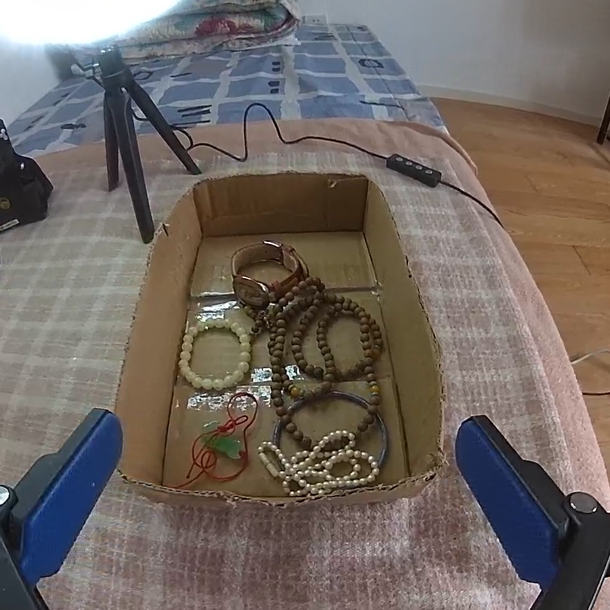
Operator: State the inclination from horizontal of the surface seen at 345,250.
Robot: 0 degrees
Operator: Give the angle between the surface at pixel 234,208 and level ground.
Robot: 82 degrees
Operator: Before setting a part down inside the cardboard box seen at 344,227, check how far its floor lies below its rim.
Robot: 0.057 m
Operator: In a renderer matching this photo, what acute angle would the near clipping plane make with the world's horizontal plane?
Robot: 41 degrees
